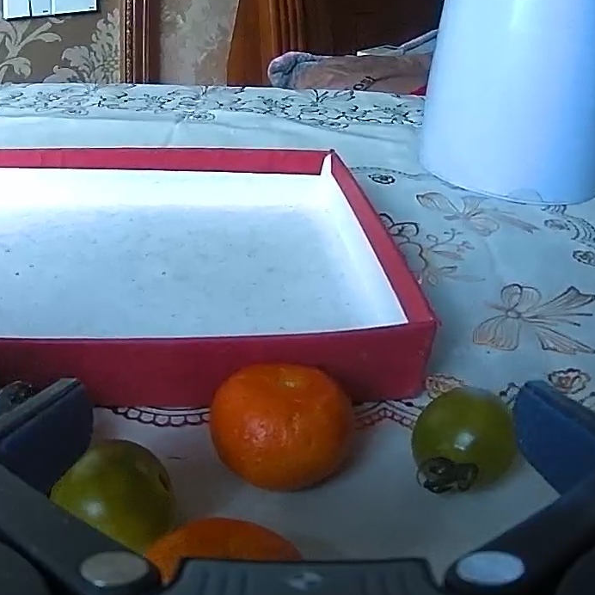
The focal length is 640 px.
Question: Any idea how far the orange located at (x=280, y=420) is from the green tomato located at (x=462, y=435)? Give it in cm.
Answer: 5.4 centimeters

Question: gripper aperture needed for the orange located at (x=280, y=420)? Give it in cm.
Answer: 4.4 centimeters

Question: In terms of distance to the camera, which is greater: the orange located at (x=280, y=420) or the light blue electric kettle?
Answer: The light blue electric kettle

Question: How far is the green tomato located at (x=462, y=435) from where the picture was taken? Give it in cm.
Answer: 18.0 centimeters

